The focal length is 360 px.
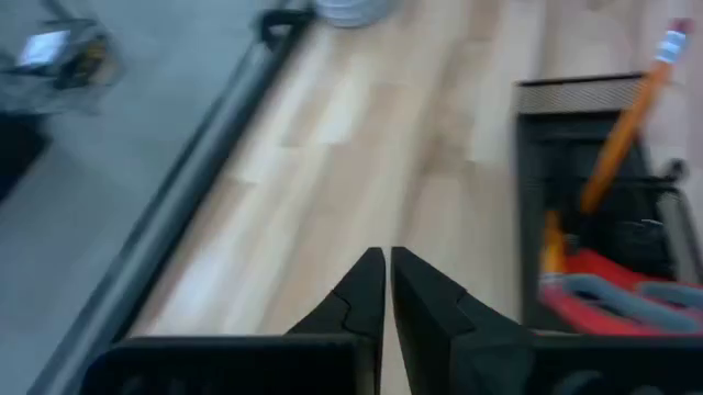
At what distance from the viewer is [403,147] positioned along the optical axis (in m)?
0.382

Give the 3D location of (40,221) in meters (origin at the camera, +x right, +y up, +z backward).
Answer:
(-1.657, -0.108, -1.852)

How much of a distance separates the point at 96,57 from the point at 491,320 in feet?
10.708

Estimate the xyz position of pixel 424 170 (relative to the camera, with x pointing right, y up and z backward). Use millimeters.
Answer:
(71, 31, -361)

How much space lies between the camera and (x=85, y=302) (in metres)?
1.521

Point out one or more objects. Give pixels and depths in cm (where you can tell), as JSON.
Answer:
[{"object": "organizer", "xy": [603, 210]}, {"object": "pencil", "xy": [625, 126], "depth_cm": 20.4}, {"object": "scissors", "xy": [599, 298], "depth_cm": 16.3}]

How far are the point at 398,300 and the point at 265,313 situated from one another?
27.2cm

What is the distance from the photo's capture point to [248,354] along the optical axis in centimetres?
3.5

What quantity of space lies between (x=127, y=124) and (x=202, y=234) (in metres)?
2.081

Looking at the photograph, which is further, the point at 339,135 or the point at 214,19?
the point at 214,19

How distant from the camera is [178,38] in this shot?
237.3 centimetres

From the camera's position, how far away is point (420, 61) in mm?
442

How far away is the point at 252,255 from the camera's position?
366mm

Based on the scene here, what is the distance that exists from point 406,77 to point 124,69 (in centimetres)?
261.2

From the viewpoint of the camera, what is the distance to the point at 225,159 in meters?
0.436

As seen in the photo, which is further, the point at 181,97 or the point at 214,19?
the point at 214,19

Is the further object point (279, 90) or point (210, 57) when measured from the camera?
point (210, 57)

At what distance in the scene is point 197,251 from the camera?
385 mm
